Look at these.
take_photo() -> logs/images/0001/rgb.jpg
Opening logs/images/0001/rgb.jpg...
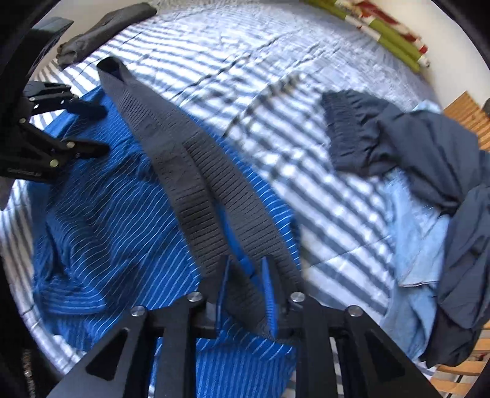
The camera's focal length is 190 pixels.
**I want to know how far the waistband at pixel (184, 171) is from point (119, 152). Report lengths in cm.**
Just about 7.3 centimetres.

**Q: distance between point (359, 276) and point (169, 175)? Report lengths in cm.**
It comes to 18.7 centimetres.

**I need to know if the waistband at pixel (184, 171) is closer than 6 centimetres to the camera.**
no

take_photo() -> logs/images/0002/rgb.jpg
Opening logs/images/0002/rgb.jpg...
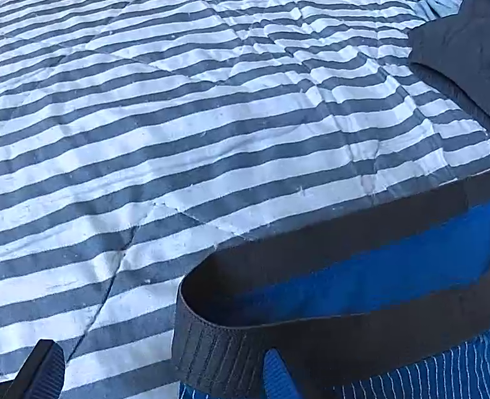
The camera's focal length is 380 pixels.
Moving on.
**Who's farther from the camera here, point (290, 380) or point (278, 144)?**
Point (278, 144), it's more distant.

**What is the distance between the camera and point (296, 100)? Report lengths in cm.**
Around 23.2 centimetres.

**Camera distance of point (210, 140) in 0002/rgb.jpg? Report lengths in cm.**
Close to 20.3 centimetres.

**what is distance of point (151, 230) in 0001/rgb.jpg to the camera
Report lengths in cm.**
About 12.6 centimetres from the camera.

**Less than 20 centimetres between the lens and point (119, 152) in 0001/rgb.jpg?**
yes

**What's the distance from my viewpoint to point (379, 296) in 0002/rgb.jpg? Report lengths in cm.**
It's roughly 15.4 centimetres from the lens.

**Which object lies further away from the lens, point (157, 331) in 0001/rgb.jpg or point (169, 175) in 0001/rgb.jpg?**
It would be point (169, 175) in 0001/rgb.jpg.

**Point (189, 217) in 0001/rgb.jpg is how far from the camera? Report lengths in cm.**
12.9 centimetres from the camera.

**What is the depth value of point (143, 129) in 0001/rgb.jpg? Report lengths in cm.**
The camera is 14.1 centimetres from point (143, 129) in 0001/rgb.jpg.

